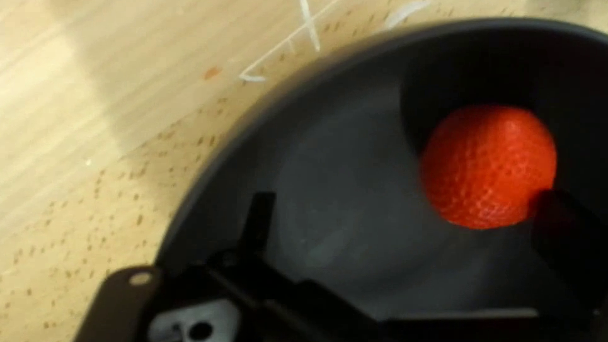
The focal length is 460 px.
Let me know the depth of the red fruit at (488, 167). 147 millimetres
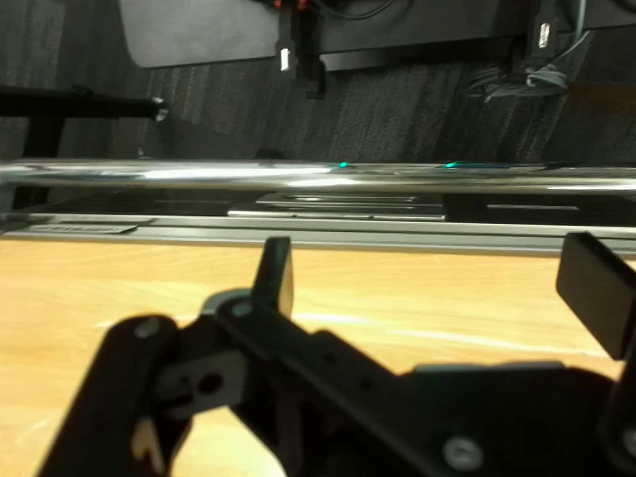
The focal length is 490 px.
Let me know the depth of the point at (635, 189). 355 millimetres
